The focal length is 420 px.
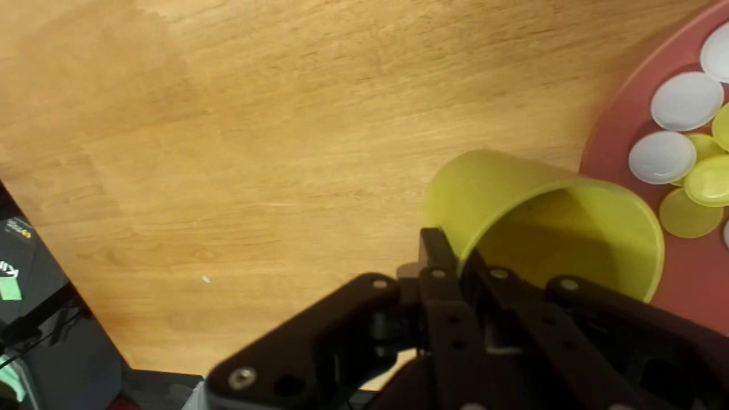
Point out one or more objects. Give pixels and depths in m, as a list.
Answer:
- bowl (606, 147): 0.200 m

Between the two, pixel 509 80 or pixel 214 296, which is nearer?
pixel 509 80

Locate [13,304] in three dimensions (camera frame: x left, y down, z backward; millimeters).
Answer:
(1188, 330, -1409)

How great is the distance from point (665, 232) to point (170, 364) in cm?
53.6

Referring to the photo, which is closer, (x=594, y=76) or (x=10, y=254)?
(x=594, y=76)

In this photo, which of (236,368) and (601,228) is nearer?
(236,368)

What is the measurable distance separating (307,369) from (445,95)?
20.7cm

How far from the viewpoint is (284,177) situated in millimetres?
327

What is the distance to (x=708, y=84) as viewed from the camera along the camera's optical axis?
0.679ft

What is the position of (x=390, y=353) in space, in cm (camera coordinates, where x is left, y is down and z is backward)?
(-0.7, 4.3, -12.4)

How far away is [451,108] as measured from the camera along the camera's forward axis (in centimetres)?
26.1

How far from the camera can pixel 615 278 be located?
164mm

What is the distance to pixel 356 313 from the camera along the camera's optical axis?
0.351 ft

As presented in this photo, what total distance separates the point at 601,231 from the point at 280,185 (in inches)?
9.12

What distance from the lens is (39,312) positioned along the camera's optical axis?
1.985 ft

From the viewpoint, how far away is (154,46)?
1.004 ft

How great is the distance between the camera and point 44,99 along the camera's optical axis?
368 mm

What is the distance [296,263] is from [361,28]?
0.671 ft
